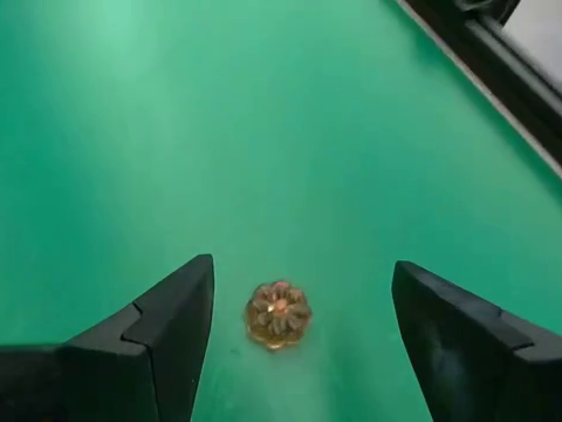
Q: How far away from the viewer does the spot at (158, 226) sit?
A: 15.4 centimetres
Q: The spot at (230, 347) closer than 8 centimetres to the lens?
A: No
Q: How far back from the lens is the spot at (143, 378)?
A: 6.1 centimetres
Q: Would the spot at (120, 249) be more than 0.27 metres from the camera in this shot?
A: No
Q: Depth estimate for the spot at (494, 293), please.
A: 15.7 centimetres
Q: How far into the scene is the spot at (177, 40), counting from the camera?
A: 21.6 centimetres
